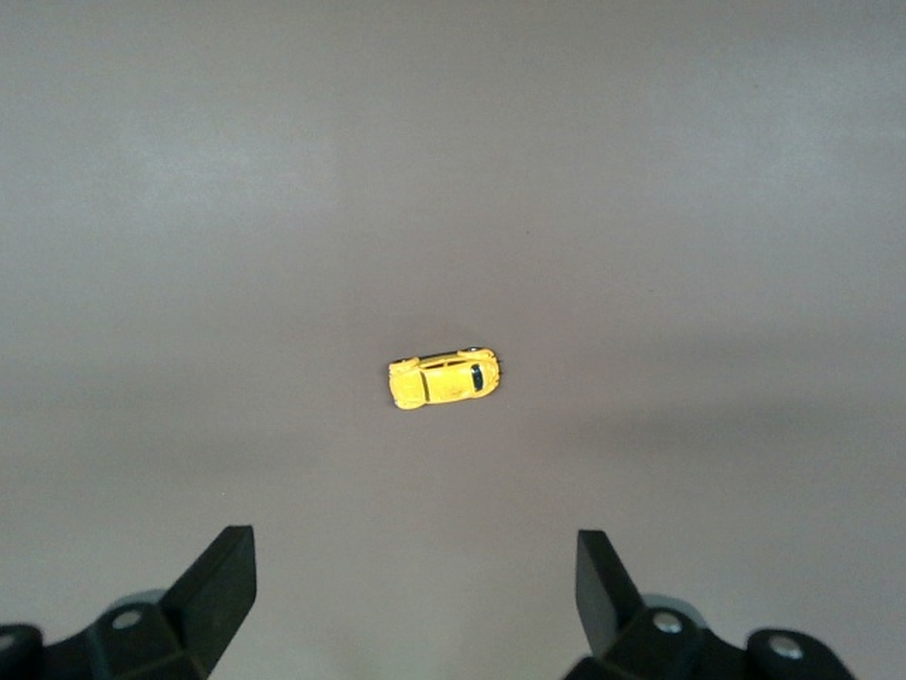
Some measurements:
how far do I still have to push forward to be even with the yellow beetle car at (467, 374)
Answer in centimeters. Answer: Along where the gripper points, the separation between its tips and the yellow beetle car at (467, 374) is 33.9 centimeters.
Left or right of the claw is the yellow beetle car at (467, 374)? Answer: In the photo, the yellow beetle car at (467, 374) is found to the right of the gripper.
